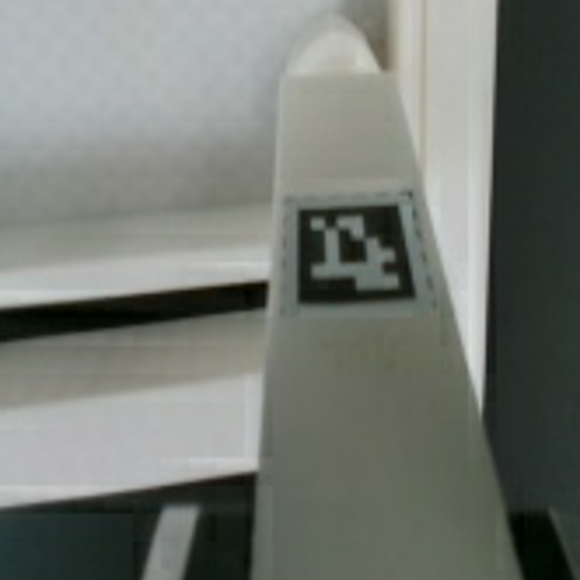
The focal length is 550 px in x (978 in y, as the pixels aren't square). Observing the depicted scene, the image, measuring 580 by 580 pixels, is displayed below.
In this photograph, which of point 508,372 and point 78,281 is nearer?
point 78,281

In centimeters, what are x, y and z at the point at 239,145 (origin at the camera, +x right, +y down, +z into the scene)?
(-1.8, -2.9, 19.4)

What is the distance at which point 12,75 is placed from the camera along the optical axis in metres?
0.190

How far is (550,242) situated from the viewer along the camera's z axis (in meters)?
0.202

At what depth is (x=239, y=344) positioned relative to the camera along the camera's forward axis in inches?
7.52

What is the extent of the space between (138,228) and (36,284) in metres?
0.032

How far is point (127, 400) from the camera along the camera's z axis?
0.185 meters

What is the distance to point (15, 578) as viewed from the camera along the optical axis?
23.5 cm

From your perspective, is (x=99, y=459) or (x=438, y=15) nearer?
(x=438, y=15)

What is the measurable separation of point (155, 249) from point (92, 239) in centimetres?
2.3

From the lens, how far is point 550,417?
218 millimetres

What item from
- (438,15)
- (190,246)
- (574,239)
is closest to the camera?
(438,15)

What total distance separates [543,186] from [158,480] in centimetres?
14.9

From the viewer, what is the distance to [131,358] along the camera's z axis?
0.194 metres

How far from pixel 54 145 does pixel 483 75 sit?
14.2 centimetres

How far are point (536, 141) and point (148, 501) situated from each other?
16.8 centimetres

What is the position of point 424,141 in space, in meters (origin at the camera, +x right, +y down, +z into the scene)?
(0.041, -0.026, 0.166)

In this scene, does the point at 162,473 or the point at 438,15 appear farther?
the point at 162,473

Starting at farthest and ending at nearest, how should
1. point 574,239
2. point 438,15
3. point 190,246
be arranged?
point 574,239 > point 190,246 > point 438,15

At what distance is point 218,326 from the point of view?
0.198 m

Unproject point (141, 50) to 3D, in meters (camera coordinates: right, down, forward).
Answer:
(-0.049, -0.045, 0.188)

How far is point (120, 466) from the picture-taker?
0.618 ft
